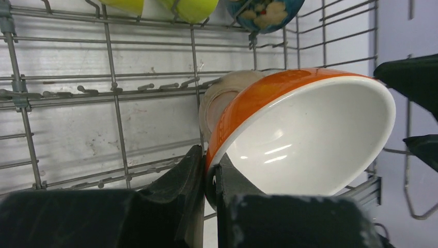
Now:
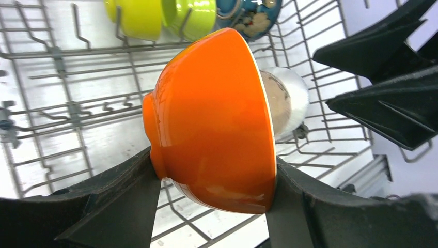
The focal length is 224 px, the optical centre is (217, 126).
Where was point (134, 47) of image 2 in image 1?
[113, 17]
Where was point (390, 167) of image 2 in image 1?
[381, 190]
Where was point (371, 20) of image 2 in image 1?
[402, 29]
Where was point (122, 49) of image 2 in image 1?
[97, 17]
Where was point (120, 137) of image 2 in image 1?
[86, 123]
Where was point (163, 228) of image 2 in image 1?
hidden
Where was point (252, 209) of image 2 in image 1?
moved
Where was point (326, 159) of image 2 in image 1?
hidden
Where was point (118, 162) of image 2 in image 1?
[78, 153]
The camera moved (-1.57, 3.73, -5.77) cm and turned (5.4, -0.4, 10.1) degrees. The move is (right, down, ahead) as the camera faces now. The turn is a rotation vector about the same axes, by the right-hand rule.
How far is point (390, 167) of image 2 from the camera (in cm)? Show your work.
In image 1: (381, 190)
Lens distortion: small
Without the rotation = (381, 190) rotated by (-5.4, 0.4, -10.1) degrees = (399, 183)
Parallax in y = 183 - 167 = 16 px
Pixels from centre = 183 - 126 = 57 px
Depth = (focal length × move down - pixels from centre × move ahead) / parallax = (224 × 3.73 - 57 × (-5.77)) / 16 = (835.52 - (-328.89)) / 16 = 1164.41 / 16 = 72.8 cm
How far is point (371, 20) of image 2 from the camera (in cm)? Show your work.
In image 1: (402, 29)
Lens distortion: small
Without the rotation = (402, 29) rotated by (-5.4, 0.4, -10.1) degrees = (379, 23)
Parallax in x = 379 - 371 = 8 px, too small to triangulate
Depth ≈ 63.7 cm
